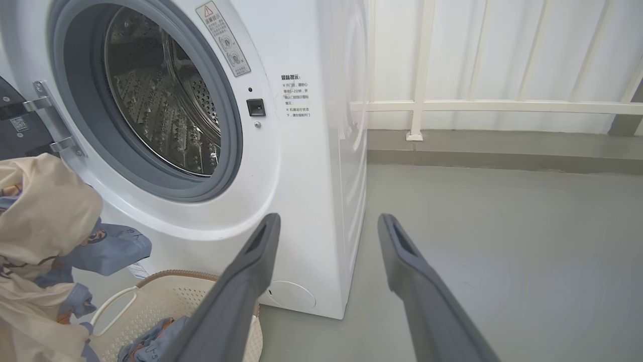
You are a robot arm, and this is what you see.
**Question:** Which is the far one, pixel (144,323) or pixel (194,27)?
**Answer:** Of pixel (144,323) and pixel (194,27), the more distant from the viewpoint is pixel (144,323).

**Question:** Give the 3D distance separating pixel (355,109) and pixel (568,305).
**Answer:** Measured point to point, pixel (355,109) and pixel (568,305) are 59.5 cm apart.

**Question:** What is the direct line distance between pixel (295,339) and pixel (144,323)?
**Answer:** Going straight from pixel (295,339) to pixel (144,323) covers 31.2 cm.

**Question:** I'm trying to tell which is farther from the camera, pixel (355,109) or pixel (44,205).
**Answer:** Between pixel (355,109) and pixel (44,205), the more distant from the lens is pixel (355,109).

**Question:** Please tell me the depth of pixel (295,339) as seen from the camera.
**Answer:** The camera is separated from pixel (295,339) by 49.1 cm.

